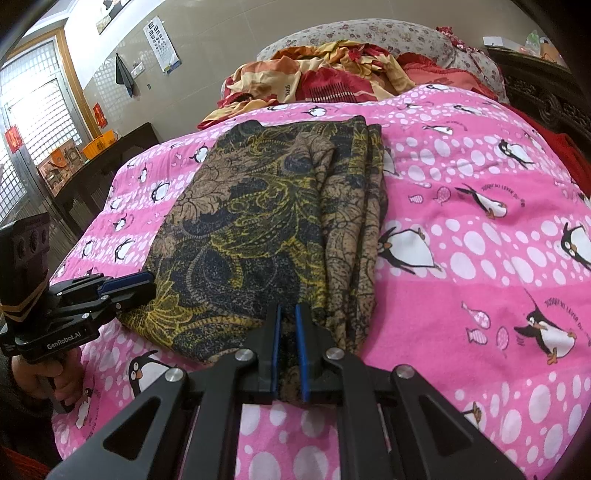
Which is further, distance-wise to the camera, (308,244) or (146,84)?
(146,84)

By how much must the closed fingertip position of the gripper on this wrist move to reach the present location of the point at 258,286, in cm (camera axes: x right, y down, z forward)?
(-1.7, -1.7, 0.3)

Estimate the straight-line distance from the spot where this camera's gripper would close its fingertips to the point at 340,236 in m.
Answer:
0.057

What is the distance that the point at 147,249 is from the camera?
0.261 meters

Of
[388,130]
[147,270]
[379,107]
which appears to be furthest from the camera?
[379,107]

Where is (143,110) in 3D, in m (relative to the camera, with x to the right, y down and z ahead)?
(-1.188, -1.186, 1.343)

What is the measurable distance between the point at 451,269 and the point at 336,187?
10.7 cm

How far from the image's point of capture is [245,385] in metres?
0.067

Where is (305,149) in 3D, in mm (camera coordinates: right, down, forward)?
(19, -99, 202)

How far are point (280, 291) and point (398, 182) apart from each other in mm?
168

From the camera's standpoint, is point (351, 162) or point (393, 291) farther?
point (351, 162)

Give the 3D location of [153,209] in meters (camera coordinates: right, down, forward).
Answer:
(-0.239, -0.079, 0.358)

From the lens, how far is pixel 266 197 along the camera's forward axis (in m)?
0.182

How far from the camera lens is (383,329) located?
0.364ft

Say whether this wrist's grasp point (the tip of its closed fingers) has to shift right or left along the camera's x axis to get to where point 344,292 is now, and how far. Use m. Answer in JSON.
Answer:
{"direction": "right", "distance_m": 0.030}

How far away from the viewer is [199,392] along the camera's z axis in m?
0.061

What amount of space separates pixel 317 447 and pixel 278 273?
100 mm

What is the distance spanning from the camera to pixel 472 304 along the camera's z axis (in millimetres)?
100

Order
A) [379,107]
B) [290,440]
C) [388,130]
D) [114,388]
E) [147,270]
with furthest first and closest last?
1. [379,107]
2. [388,130]
3. [147,270]
4. [114,388]
5. [290,440]

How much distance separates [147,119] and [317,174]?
2.009m

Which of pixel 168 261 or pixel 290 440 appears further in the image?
pixel 168 261

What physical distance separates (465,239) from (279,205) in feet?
0.499

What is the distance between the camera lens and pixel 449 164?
191mm

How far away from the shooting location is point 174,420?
4.7 centimetres

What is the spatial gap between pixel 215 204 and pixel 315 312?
0.459 feet

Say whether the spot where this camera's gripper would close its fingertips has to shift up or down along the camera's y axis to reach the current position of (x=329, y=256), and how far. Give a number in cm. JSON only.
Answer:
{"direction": "up", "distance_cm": 3.4}

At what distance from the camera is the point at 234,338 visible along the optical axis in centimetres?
11.5
